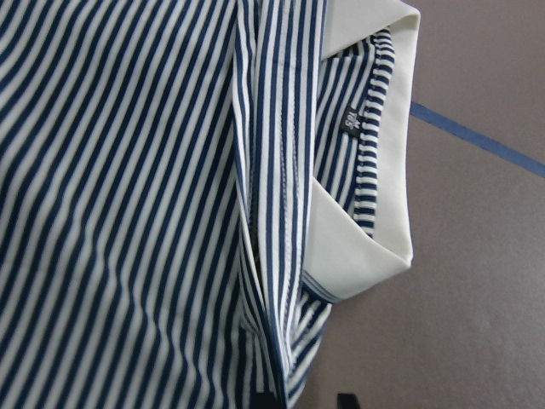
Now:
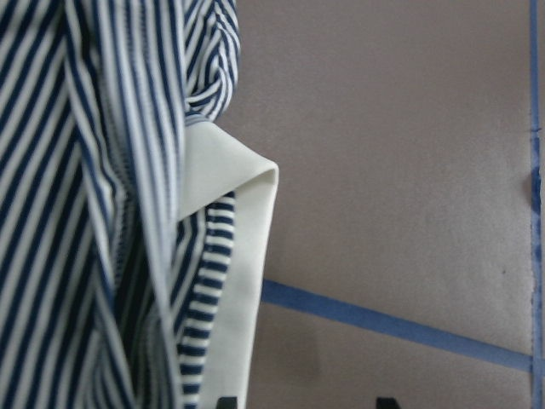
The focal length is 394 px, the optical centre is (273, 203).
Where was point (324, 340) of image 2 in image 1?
[455, 149]
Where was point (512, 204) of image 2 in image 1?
out of view
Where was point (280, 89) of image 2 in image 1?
out of view
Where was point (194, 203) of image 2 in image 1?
[364, 31]
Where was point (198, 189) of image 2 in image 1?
[366, 23]
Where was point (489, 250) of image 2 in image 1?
out of view
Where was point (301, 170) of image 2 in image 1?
[430, 35]
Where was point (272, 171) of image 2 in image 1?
[415, 17]
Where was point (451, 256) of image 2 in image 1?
out of view
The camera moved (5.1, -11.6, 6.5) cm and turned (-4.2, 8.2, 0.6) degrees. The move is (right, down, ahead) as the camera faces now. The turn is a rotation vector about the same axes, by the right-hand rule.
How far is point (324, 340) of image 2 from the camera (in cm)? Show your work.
Same point in image 1: (455, 149)
Lens distortion: small
Corrected for the turn = (455, 149) rotated by (4.2, -8.2, -0.6) degrees = (392, 121)
Shift in y = 121 - 340 = -219 px
Pixels from centre = 121 - 203 = -82 px
Depth = (focal length * move down - pixels from centre * move ahead) / shift = (394 * (-11.6) - (-82) * 6.5) / (-219) = (-4570.4 - (-533)) / (-219) = -4037.4 / (-219) = 18.4 cm
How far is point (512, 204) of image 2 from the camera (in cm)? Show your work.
Same point in image 1: out of view, so can't triangulate
Estimated depth: about 27.6 cm
